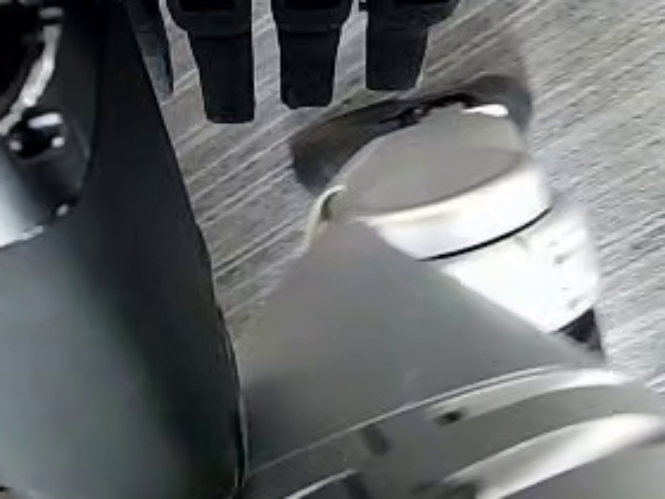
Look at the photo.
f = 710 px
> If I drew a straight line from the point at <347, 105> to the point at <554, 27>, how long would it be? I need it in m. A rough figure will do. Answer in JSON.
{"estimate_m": 0.16}
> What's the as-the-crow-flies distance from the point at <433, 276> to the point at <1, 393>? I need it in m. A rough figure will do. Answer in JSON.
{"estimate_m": 0.14}
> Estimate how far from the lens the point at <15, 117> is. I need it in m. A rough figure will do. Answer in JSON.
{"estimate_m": 0.06}
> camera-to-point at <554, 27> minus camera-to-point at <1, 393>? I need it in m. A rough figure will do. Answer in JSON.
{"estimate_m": 0.47}
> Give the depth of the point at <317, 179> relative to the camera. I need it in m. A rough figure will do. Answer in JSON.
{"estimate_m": 0.59}
